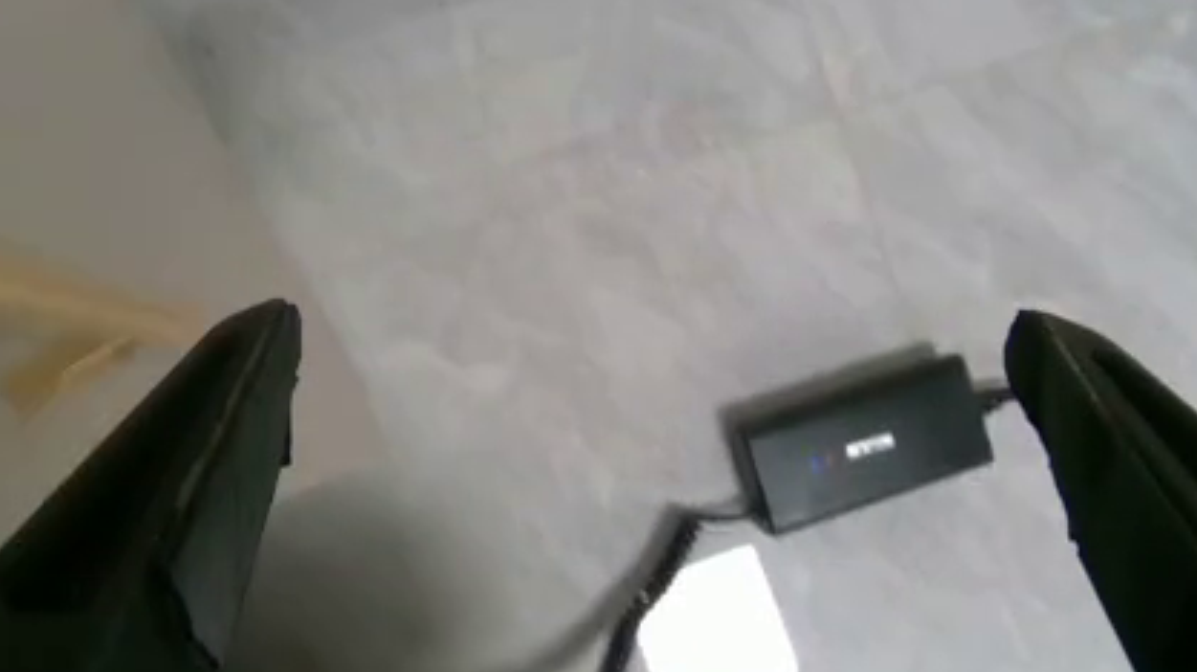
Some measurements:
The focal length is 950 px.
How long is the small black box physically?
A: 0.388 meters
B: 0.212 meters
B
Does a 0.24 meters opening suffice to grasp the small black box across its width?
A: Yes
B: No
A
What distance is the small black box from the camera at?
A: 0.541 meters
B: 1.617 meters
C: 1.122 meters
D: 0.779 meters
D
